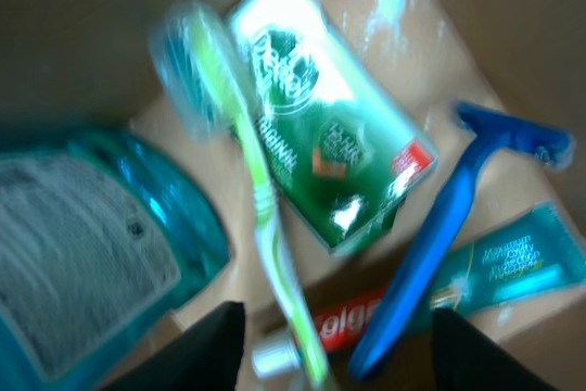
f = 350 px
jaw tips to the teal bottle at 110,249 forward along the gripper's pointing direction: 1.2 cm
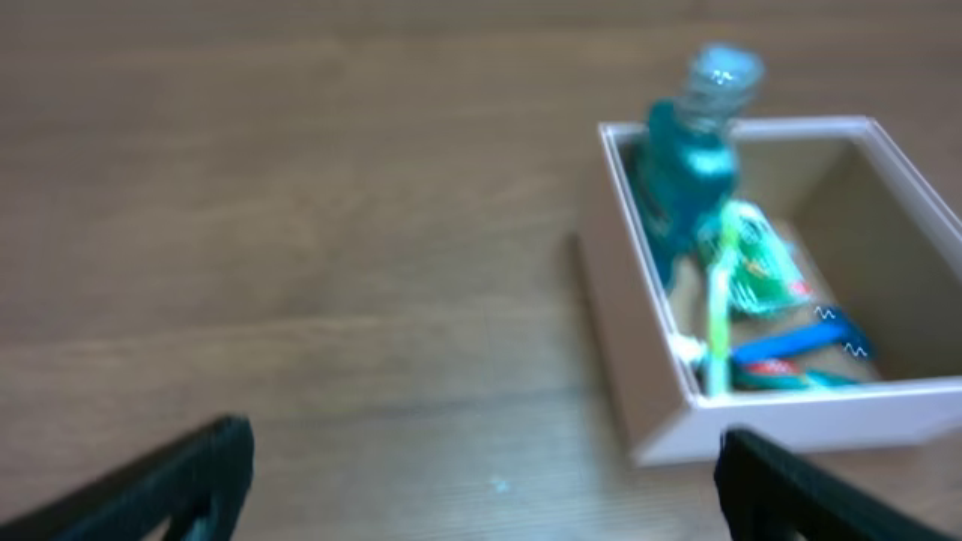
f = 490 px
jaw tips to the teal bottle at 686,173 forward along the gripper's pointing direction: 18.4 cm
